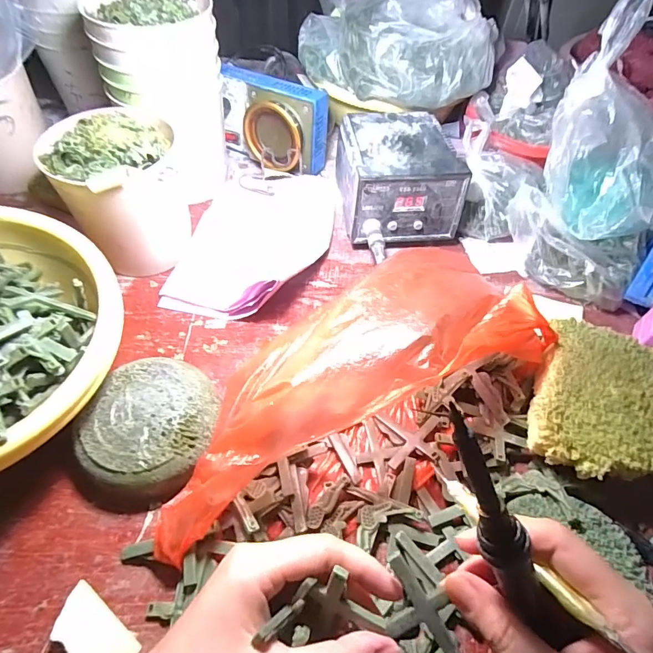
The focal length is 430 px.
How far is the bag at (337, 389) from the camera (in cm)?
32.0
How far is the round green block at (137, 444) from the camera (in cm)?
33.1
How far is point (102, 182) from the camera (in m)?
0.359
